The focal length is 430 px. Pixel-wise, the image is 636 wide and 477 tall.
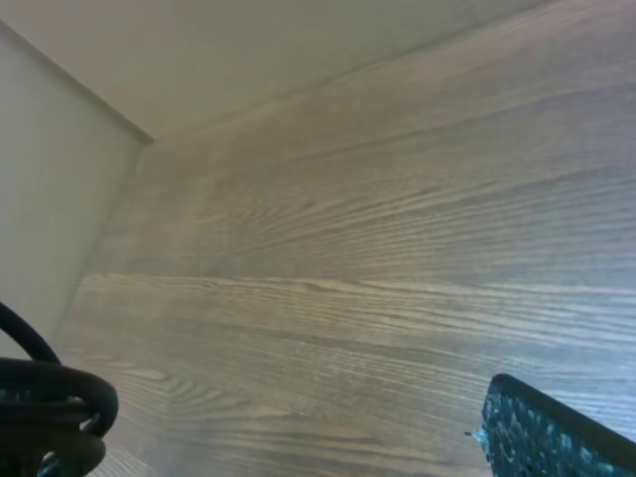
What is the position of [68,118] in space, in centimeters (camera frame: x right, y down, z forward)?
(-59.4, -28.6, 96.6)

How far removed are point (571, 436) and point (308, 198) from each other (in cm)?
57.6

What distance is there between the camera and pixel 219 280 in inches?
26.48

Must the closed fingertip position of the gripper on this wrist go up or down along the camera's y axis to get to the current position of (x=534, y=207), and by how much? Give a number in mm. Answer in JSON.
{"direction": "up", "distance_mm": 65}

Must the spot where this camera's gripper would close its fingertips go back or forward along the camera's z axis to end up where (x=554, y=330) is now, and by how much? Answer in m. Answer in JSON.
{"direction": "forward", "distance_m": 0.292}

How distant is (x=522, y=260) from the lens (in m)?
0.428

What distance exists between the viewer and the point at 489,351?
16.04 inches

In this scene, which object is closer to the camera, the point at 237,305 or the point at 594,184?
the point at 594,184

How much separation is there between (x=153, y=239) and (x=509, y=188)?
66.4 cm

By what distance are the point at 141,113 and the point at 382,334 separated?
0.812 meters

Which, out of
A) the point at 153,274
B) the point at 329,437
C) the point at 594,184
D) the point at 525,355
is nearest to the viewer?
the point at 525,355

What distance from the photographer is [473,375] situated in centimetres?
40.5

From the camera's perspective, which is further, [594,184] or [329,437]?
[329,437]

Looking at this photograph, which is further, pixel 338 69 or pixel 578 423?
pixel 338 69

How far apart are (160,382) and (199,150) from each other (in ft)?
1.609

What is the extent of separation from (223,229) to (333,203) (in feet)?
0.729

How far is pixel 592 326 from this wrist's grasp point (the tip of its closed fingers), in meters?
0.365

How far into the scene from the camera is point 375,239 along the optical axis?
1.762 ft

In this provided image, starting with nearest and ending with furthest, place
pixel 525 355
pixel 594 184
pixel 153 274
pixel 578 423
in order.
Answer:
pixel 578 423, pixel 525 355, pixel 594 184, pixel 153 274

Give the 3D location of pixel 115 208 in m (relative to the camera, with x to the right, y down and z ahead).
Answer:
(-0.503, -0.074, 1.026)

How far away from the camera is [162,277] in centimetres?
77.1

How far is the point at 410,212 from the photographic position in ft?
1.723

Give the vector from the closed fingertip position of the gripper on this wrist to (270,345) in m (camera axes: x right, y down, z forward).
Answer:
(-0.052, 0.103, 0.459)

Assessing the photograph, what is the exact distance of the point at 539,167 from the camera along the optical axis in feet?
1.511

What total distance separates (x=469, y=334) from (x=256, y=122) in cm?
57.2

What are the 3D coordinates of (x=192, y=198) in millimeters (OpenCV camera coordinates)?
(-249, -80, 833)

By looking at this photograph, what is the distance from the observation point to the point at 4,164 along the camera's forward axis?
85.5cm
